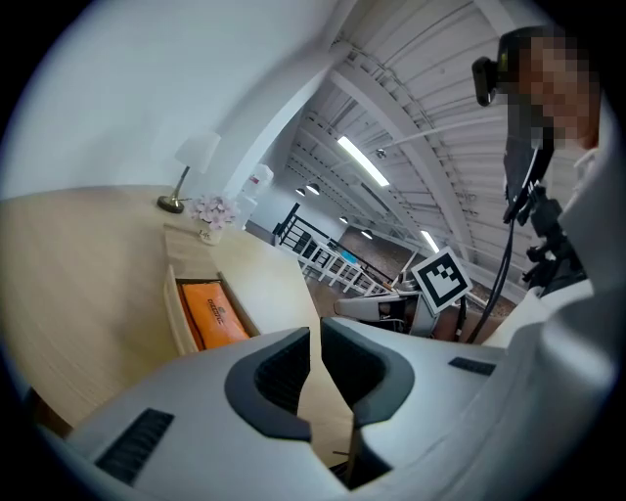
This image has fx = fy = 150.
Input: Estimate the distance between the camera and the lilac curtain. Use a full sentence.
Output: There isn't a lilac curtain in this view.
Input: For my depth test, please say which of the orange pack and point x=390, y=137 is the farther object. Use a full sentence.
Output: Of the orange pack and point x=390, y=137, the one farther from the camera is point x=390, y=137.
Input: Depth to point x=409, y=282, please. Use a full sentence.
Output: In camera coordinates, point x=409, y=282 has a depth of 0.179 m.
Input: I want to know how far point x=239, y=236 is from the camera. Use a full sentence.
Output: Looking through the camera, point x=239, y=236 is about 0.748 m away.
